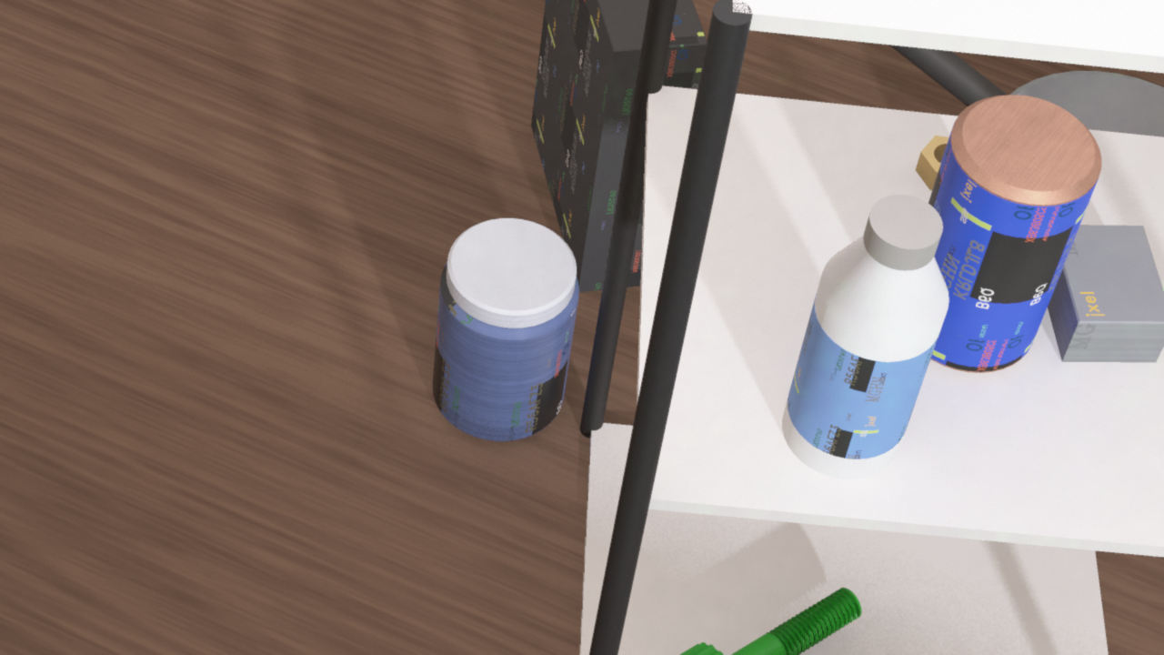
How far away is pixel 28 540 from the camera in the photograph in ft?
4.174

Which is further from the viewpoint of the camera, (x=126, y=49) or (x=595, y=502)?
(x=126, y=49)

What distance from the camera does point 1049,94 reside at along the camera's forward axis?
4.850ft

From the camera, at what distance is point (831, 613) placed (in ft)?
4.090

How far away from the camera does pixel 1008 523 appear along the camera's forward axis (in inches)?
38.81

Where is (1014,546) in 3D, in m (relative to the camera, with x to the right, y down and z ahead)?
(0.256, 0.130, 1.329)

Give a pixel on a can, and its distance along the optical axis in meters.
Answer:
(1007, 224), 0.958 meters

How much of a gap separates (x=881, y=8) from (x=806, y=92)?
0.809 metres

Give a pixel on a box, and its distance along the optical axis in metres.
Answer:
(1108, 297), 1.037 metres

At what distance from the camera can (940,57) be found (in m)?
1.457

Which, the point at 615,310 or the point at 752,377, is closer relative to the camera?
the point at 752,377

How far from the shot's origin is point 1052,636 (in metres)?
1.291

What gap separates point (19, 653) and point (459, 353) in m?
0.296

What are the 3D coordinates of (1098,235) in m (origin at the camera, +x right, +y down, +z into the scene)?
(0.245, -0.044, 1.063)

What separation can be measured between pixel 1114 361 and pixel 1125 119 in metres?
0.486

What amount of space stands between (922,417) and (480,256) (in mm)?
347

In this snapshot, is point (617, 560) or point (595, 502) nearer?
point (617, 560)

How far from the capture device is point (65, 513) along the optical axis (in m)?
1.287

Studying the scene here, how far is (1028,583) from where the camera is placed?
4.307ft
